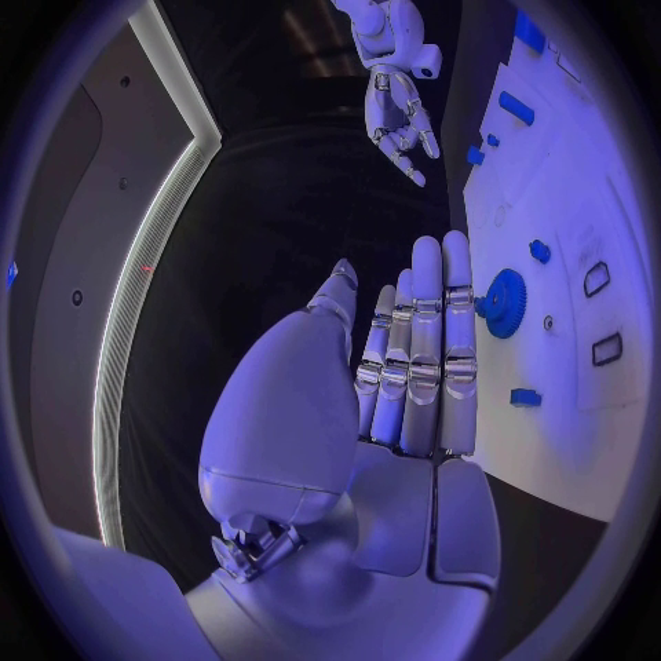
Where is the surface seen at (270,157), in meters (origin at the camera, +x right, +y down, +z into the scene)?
(-0.351, -0.765, 0.828)

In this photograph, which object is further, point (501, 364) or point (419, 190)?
point (419, 190)

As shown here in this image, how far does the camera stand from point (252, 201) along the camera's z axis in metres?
0.761

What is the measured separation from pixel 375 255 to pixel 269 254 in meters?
0.399

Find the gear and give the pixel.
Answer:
(503,302)

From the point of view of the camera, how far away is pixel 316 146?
794 mm

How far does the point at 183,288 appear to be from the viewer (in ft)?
2.310

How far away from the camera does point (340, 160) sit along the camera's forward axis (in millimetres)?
746

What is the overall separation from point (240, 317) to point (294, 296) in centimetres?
21.4

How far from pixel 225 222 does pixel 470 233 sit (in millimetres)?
954

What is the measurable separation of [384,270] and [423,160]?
0.561 m

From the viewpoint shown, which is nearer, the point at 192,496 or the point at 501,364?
the point at 501,364

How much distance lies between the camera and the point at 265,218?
0.723 m

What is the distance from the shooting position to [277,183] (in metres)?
0.765

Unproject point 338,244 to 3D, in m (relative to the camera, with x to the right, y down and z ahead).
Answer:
(0.013, -0.250, 0.650)

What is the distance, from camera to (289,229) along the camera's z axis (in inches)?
27.24

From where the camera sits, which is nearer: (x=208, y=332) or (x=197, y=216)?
(x=208, y=332)

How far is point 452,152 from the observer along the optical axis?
13.09 inches
